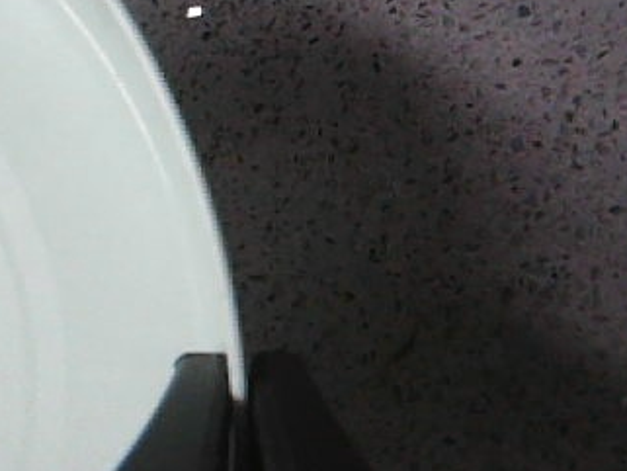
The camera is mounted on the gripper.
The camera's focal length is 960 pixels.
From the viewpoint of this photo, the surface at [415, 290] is 0.214 m away.
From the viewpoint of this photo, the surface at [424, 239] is 0.215 m away.
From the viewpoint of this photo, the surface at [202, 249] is 0.129 m away.
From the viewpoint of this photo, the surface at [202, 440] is 0.093 m away.
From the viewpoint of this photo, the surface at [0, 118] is 0.136 m away.
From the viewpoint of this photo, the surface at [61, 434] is 0.136 m away.
